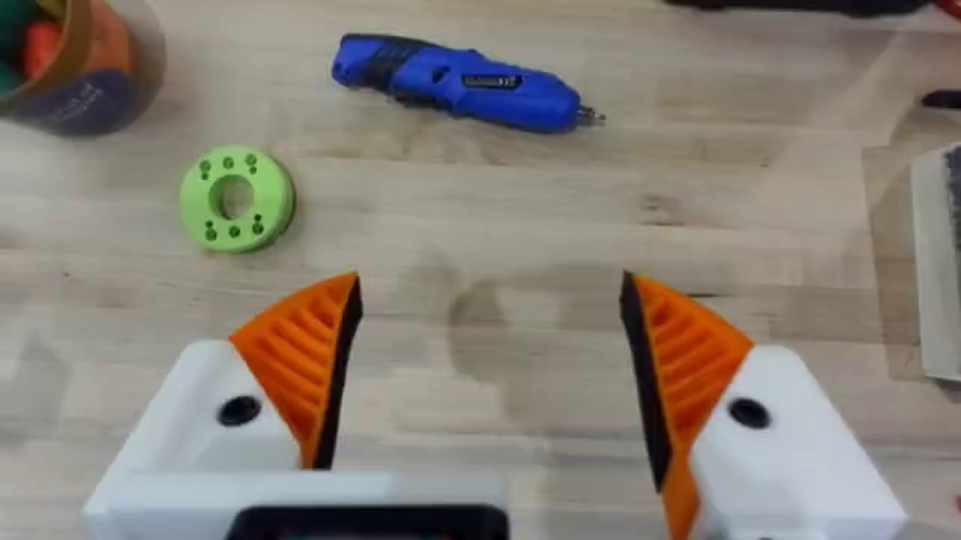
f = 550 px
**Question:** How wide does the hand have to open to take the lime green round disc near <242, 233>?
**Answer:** 9.1 cm

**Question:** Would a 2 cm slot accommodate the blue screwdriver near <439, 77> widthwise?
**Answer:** No

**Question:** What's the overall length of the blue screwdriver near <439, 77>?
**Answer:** 22.0 cm

